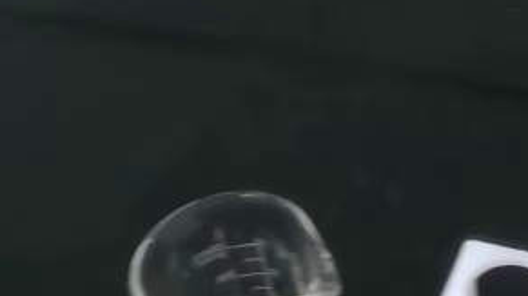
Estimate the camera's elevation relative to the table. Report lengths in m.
about 0.397 m
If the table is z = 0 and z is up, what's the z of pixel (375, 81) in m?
about 0.000 m
